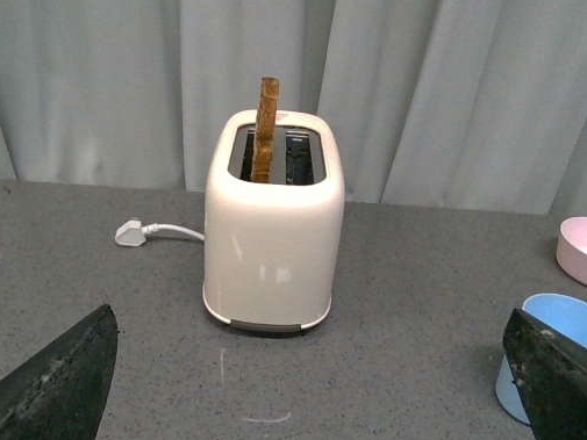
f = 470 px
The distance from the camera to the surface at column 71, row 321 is 46 centimetres.
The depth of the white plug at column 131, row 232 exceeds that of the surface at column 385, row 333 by 9 centimetres.
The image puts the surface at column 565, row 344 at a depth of 9 centimetres.
